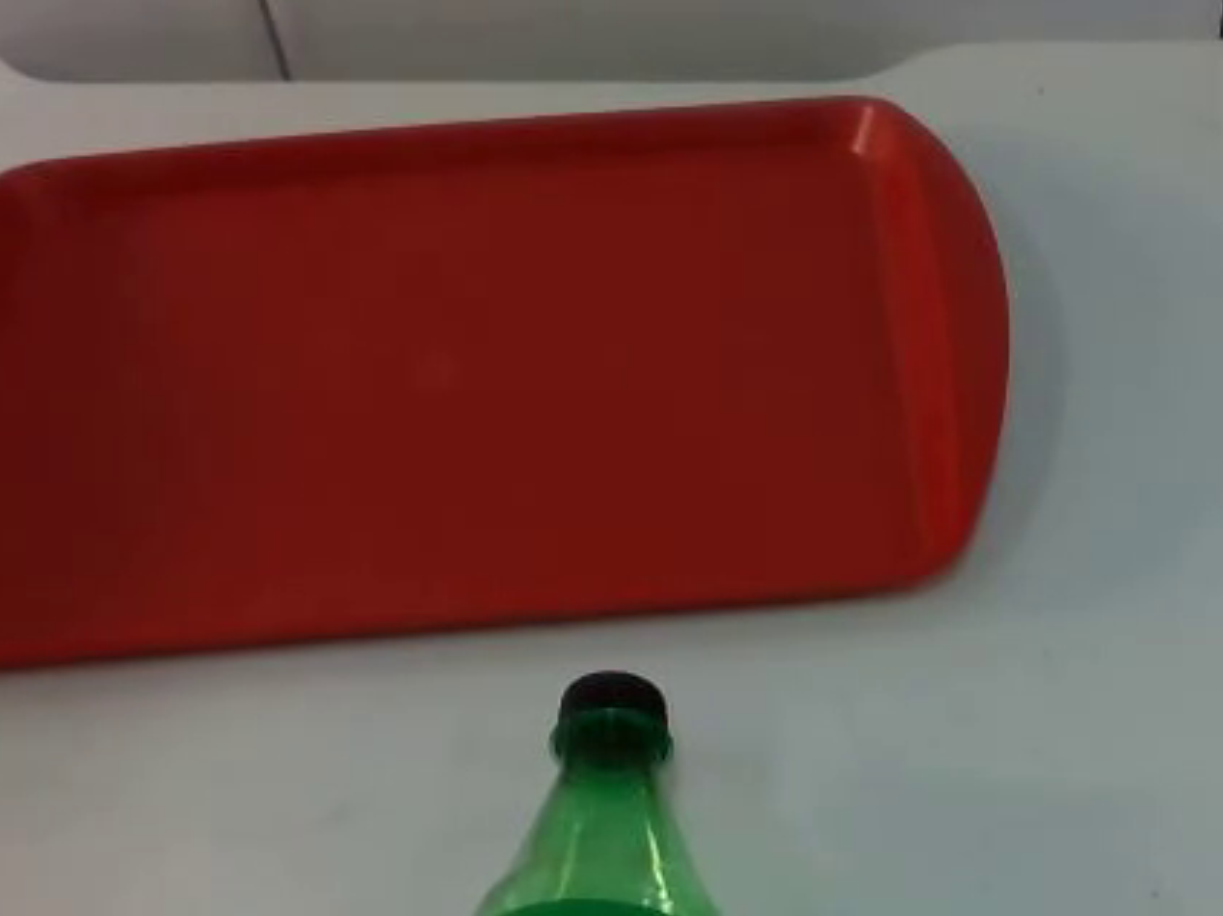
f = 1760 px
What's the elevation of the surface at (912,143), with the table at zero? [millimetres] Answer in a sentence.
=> It's 20 millimetres up.
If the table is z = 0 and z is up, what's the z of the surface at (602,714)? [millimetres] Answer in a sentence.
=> Its height is 45 millimetres.
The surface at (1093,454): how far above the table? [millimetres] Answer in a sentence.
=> Its height is 0 millimetres.
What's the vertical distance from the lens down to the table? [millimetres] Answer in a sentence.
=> It's 385 millimetres up.
